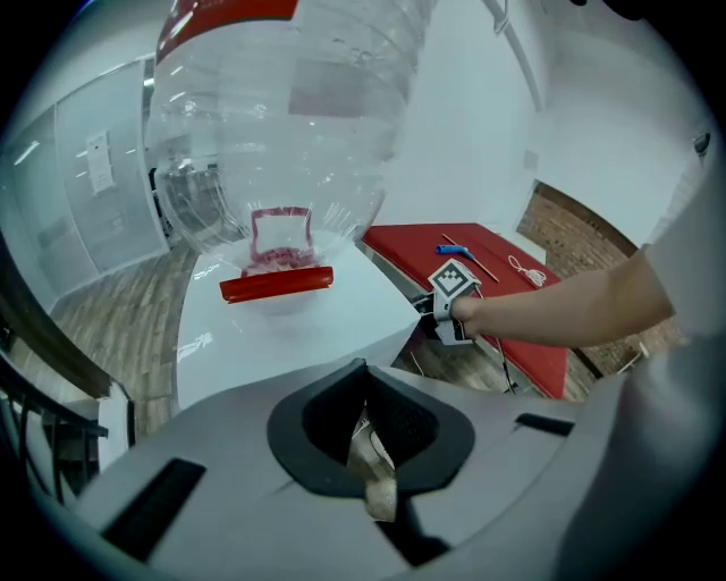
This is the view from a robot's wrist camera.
Please report the distance between the lens and the point at <366, 373>.
A: 18.3 cm
B: 9.7 cm
C: 5.1 cm
D: 2.7 cm
-> B: 9.7 cm
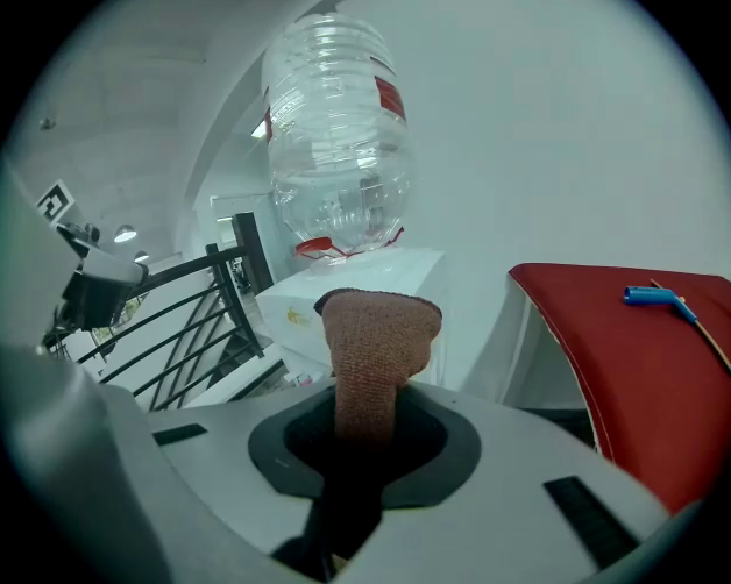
Please report the distance between the lens and the point at <527, 272>.
A: 24.7 cm
B: 54.4 cm
C: 36.6 cm
D: 80.8 cm
-> C: 36.6 cm
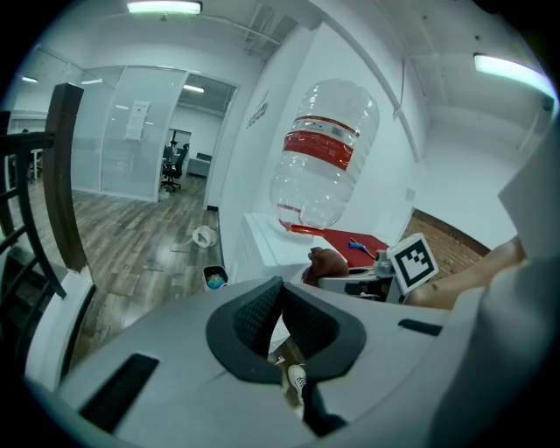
Please report the distance between the lens and the point at <292, 218>.
A: 34.3 cm
B: 20.9 cm
-> A: 34.3 cm
